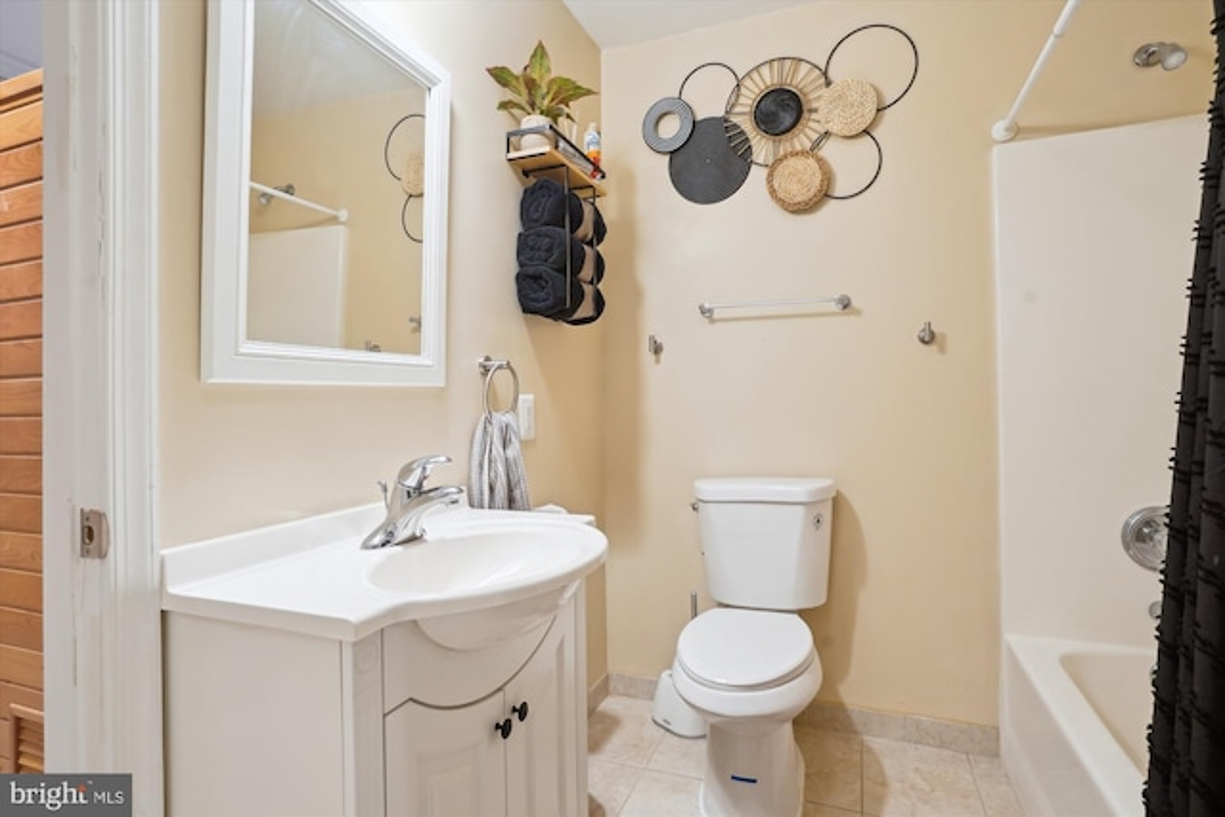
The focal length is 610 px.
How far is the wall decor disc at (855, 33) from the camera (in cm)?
192.3
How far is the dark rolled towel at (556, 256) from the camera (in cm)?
169.8
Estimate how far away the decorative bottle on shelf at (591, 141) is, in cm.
193.5
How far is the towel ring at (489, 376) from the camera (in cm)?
159.3
